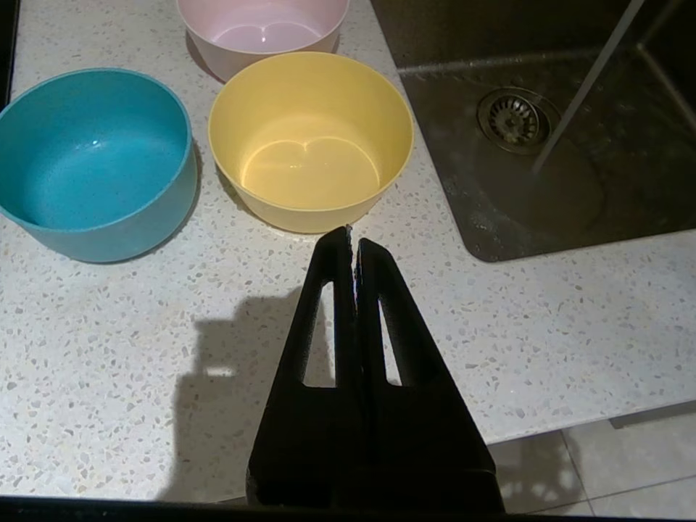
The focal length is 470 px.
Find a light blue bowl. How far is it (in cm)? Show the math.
Location: (87, 156)
Opposite edges: (72, 72), (102, 262)
Size in the image = sqrt((102 - 72)^2 + (262 - 72)^2) = 192 px
Actual size ≈ 11.6 cm
Depth = focal length * actual size / size in the image = 470 * 11.6 / 192 = 28.4 cm
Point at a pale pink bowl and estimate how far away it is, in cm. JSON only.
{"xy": [241, 30], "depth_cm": 36.9}
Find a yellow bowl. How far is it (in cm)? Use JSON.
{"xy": [309, 120], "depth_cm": 31.7}
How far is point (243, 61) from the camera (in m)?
0.303
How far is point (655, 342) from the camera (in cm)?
26.1
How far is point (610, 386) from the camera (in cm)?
24.9
